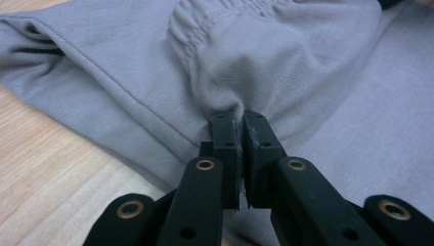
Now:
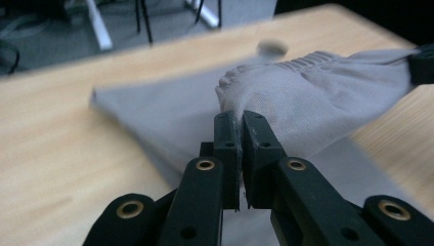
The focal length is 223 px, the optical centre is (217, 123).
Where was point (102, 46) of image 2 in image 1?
out of view
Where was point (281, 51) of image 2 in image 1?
out of view
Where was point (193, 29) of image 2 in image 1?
out of view
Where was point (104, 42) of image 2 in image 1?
out of view
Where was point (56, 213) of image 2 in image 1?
out of view
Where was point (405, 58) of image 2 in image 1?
moved
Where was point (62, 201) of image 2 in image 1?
out of view
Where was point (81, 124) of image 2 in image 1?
out of view
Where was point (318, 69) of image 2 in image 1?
moved
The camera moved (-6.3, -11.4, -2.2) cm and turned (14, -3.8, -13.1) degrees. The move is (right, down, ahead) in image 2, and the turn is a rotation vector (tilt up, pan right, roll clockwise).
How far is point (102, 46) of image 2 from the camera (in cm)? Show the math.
In image 1: out of view, so can't triangulate
Depth by eye ≈ 135.3 cm
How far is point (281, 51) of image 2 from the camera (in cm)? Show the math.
In image 1: out of view, so can't triangulate
Depth by eye ≈ 36.3 cm
